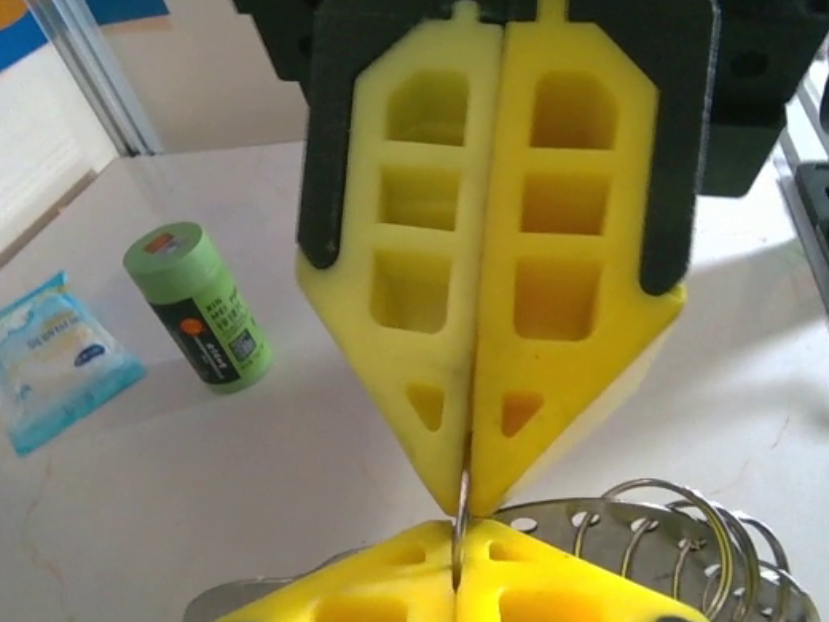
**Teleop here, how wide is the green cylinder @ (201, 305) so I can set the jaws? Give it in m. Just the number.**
0.048

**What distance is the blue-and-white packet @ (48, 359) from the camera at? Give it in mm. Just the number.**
462

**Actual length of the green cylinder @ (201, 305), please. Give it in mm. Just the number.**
113

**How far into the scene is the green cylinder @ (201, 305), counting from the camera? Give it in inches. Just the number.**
14.6

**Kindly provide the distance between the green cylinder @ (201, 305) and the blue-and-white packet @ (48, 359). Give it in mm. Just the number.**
180

